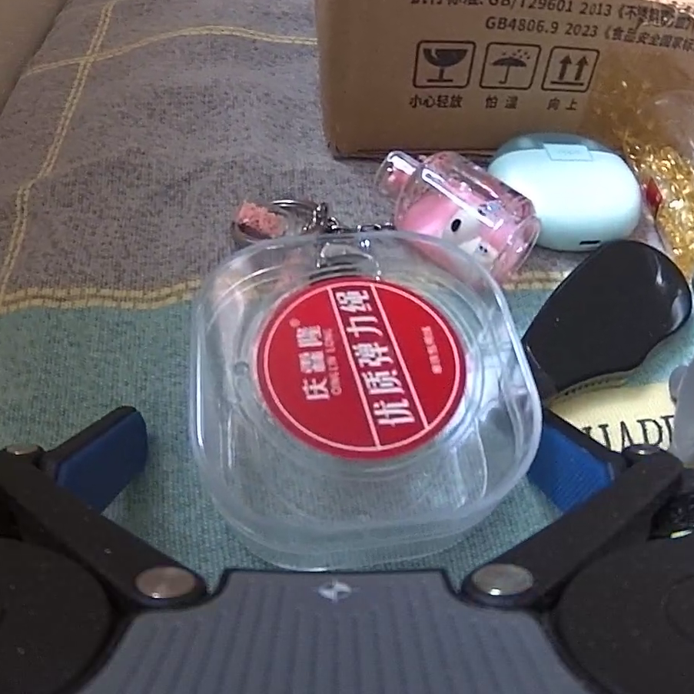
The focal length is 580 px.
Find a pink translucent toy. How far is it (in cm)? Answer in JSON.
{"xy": [453, 200], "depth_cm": 16.6}
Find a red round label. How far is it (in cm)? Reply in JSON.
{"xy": [363, 373], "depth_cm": 11.8}
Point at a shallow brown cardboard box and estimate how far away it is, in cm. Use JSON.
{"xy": [440, 48], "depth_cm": 17.6}
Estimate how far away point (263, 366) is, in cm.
11.8
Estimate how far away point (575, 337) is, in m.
0.156
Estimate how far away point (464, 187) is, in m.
0.166
